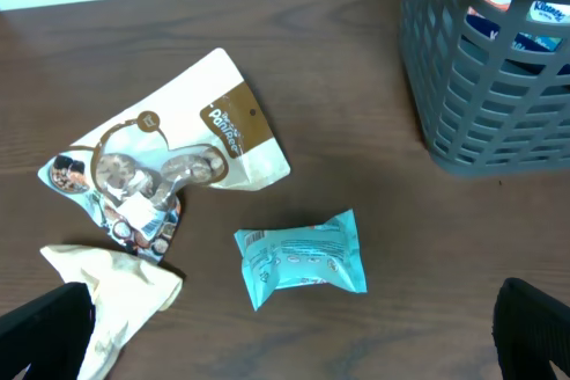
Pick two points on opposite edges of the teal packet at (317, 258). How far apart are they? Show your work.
True size ≈ 11.0 cm
Edge pixels: (243, 272), (358, 251)
Size in the image = √((358 - 243)² + (272 - 251)²) = 117 px
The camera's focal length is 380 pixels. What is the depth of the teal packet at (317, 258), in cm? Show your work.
Depth = focal length · true size / size in the image = 380 · 11.0 / 117 = 35.7 cm
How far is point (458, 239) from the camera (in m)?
0.37
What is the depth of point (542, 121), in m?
0.29
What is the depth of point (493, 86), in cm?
27.4
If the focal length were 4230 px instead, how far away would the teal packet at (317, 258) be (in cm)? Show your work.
Depth = focal length · true size / size in the image = 4230 · 11.0 / 117 = 397.7 cm
